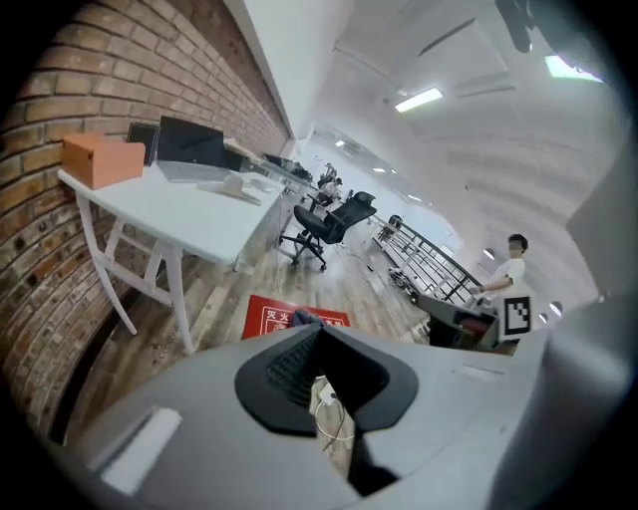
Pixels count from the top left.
* **box (x, y):** 271,320
* **depth to the spot at 225,200:** 33.4 centimetres
